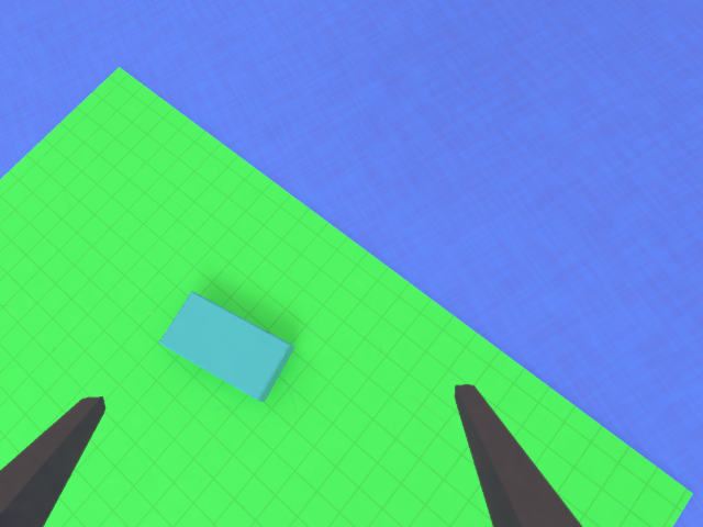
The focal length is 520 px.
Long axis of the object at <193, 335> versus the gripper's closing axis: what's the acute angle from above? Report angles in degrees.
30°
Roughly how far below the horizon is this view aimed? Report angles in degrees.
71°
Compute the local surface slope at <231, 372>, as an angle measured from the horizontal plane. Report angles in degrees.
0°
